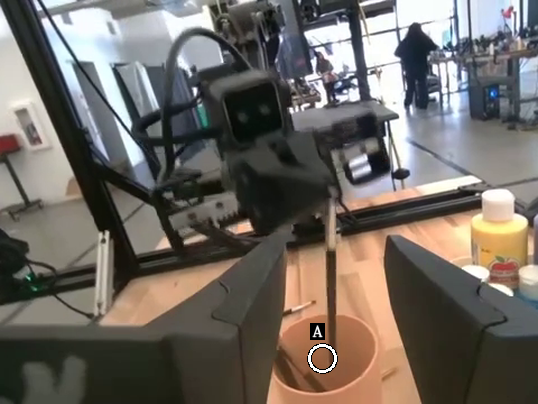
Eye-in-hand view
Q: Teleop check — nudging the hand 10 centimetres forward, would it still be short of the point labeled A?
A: Yes
